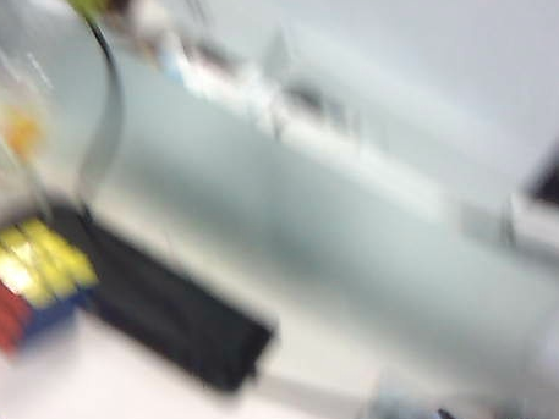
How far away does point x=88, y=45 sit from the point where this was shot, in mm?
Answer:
Roughly 530 mm
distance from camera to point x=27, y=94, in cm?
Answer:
Roughly 45.9 cm
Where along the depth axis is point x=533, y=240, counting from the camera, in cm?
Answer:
Roughly 57.5 cm
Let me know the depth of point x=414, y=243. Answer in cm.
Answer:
Roughly 48.0 cm
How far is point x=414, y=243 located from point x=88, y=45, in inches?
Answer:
Roughly 14.0 in
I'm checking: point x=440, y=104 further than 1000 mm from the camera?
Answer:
No
